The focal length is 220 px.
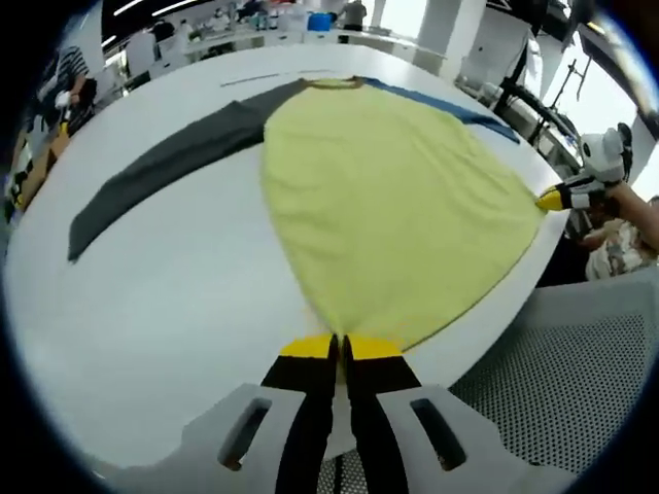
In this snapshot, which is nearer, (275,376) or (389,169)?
(275,376)

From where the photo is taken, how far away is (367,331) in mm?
130

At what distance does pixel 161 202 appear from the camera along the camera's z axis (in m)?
0.167

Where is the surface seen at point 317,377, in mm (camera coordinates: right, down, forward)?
(-8, 51, 72)

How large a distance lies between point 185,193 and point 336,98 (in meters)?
0.267

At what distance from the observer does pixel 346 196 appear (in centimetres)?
18.7

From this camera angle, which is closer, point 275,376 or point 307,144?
point 275,376

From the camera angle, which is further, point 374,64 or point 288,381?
point 374,64

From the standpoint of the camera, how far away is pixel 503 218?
0.202 m

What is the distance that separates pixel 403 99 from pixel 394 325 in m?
0.397

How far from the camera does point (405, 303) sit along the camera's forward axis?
5.55 inches

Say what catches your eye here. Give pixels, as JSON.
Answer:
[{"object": "grey mesh chair", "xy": [577, 391]}, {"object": "white round table", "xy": [134, 309]}]

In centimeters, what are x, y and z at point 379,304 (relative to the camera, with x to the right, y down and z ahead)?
(2.7, 4.0, 13.9)

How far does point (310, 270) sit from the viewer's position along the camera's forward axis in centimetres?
15.0

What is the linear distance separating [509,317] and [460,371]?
0.071 m

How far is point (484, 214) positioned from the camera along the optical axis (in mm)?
199

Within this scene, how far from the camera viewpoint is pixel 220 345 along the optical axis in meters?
0.117

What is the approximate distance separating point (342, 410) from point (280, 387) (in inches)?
2.59
